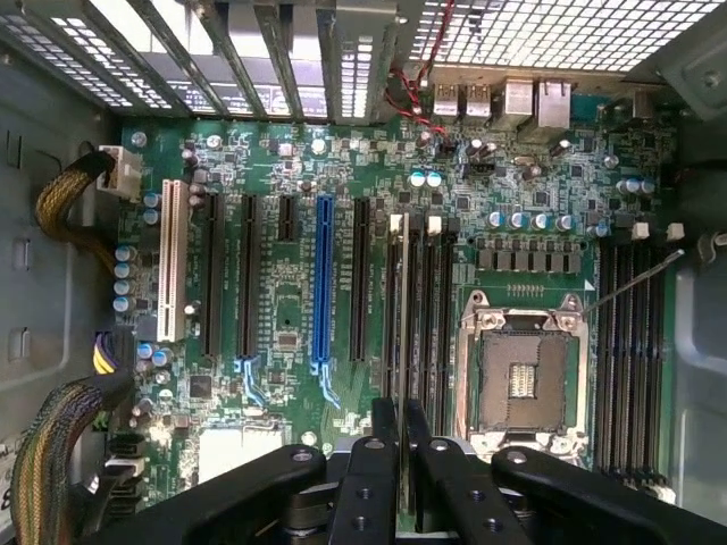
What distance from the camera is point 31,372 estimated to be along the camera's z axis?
193 millimetres

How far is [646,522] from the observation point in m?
0.076

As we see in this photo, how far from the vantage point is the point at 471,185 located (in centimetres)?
25.6

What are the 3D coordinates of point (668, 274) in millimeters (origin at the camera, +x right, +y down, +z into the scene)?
(179, -2, 259)

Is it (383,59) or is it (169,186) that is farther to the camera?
(169,186)

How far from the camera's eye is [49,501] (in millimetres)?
167

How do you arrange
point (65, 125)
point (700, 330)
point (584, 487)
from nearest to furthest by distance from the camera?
1. point (584, 487)
2. point (65, 125)
3. point (700, 330)

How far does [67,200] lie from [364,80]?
134 millimetres

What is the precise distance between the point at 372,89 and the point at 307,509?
17.6cm

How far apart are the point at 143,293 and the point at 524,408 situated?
224mm

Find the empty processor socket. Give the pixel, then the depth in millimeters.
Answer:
(520, 375), 255 millimeters

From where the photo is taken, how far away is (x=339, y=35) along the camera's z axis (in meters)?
0.160

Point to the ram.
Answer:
(404,328)

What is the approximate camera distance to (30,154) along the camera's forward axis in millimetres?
189

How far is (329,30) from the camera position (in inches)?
6.19

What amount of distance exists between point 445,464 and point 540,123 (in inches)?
7.53

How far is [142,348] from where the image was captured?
24.0 centimetres

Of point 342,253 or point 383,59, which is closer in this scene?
point 383,59

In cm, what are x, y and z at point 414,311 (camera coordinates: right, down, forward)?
(2.9, 1.9, 25.1)
